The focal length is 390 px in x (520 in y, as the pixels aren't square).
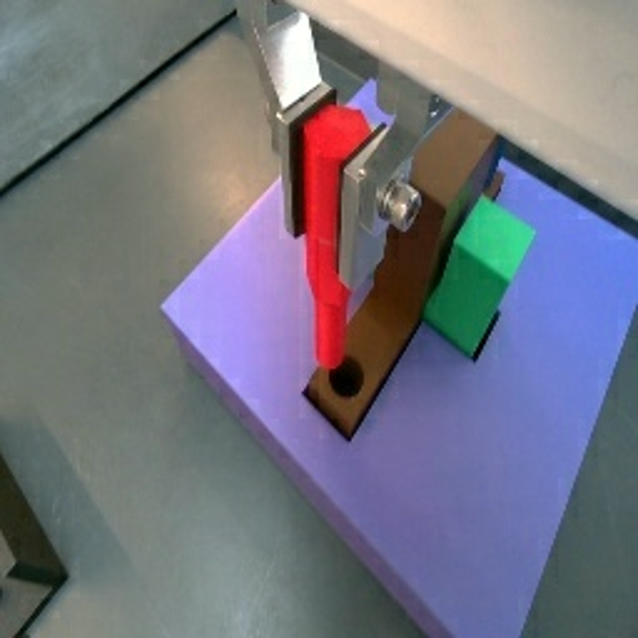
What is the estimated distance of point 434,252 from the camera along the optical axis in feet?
0.600

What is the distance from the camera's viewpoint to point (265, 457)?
0.844 feet

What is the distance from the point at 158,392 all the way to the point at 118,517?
65 mm

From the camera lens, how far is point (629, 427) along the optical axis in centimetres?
26.1

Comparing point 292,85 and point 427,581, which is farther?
point 427,581

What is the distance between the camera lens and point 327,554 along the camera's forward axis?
23.3cm

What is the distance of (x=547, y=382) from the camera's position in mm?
216

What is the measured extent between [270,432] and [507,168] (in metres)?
0.224

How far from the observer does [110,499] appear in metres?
0.248

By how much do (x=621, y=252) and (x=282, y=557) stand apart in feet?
0.857

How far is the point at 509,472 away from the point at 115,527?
231 millimetres

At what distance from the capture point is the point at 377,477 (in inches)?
7.80

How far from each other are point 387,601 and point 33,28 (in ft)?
1.557

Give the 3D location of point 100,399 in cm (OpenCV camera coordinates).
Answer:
(-15.0, 4.4, 27.5)

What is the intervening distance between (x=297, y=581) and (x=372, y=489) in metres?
0.072

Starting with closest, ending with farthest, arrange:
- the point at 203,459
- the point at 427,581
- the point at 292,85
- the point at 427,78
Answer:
the point at 427,78 → the point at 292,85 → the point at 427,581 → the point at 203,459

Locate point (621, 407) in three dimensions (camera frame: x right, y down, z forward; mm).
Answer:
(214, 46, 266)

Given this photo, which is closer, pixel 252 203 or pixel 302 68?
pixel 302 68

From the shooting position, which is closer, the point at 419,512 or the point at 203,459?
the point at 419,512

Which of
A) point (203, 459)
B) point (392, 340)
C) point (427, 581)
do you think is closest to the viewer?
point (427, 581)

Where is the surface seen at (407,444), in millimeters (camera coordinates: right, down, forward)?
(50, 50, 204)

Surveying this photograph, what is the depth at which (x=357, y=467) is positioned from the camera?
0.656 ft

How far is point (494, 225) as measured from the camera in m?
0.192
